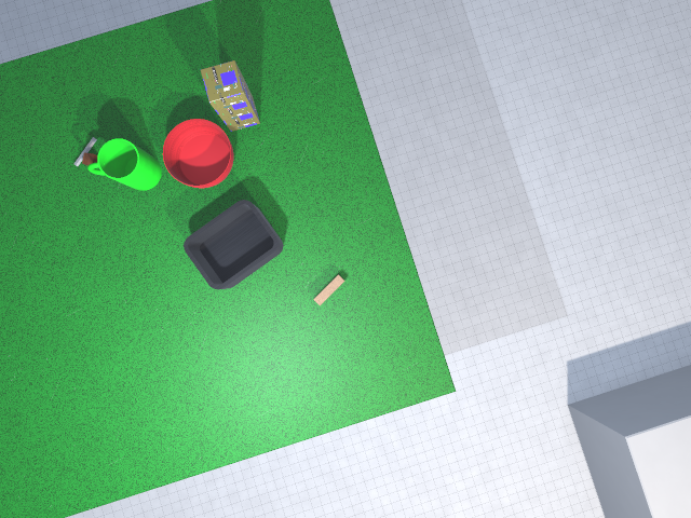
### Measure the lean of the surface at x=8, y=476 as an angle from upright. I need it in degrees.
about 90 degrees

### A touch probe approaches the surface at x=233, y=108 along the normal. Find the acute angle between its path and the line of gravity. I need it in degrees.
about 90 degrees

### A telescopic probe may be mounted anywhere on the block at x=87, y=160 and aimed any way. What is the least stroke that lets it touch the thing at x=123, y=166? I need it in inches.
about 1 inch

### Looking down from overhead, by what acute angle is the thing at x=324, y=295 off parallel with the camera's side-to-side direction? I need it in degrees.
about 45 degrees

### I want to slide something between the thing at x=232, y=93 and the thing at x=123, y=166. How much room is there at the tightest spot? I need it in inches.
about 6 inches

